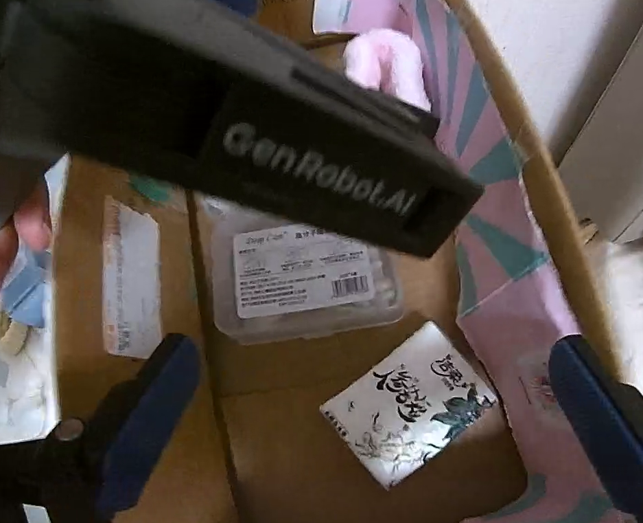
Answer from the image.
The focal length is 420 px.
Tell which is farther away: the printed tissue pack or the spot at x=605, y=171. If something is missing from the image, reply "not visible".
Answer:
spot at x=605, y=171
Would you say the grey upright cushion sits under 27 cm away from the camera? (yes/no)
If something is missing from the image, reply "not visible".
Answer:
not visible
